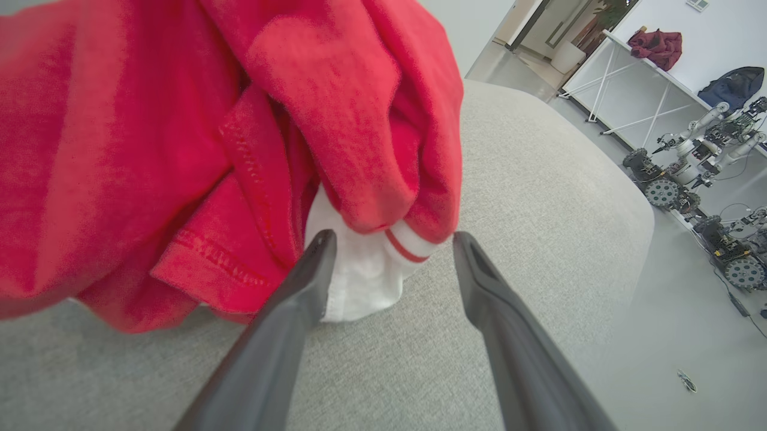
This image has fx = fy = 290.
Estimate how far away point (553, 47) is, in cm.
390.6
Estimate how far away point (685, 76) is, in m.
2.442
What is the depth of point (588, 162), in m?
0.586
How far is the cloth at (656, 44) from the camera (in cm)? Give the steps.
Real size ≈ 41.8 cm
Edge pixels: (634, 34), (680, 55)
Apparent size = √((680 − 634)² + (55 − 34)²) = 51 px
Depth = focal length × real size ÷ apparent size = 290 × 41.8 ÷ 51 = 237.7 cm
